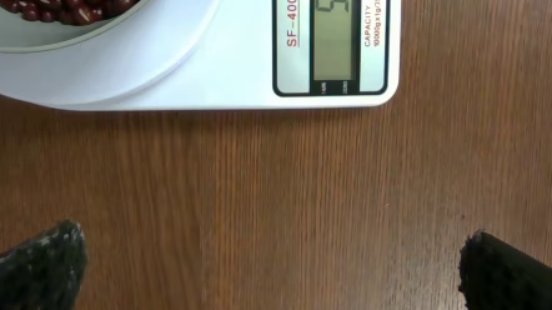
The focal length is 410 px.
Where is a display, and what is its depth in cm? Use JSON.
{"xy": [334, 5], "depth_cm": 18.8}
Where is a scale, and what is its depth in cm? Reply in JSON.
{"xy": [264, 30], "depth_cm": 18.4}
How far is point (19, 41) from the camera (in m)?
0.144
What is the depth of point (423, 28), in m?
0.210
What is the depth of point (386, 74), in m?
0.196
